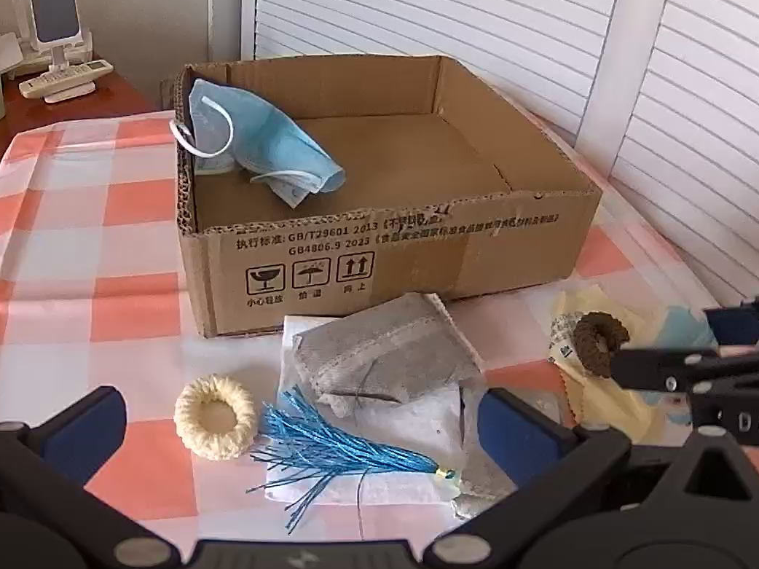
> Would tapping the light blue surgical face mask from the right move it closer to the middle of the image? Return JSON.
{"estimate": "no"}
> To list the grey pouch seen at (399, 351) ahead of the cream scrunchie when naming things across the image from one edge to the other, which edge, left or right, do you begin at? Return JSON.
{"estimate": "right"}
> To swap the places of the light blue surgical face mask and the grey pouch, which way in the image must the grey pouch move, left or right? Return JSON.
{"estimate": "left"}
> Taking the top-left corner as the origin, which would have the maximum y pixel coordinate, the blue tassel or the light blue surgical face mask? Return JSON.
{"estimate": "the blue tassel"}
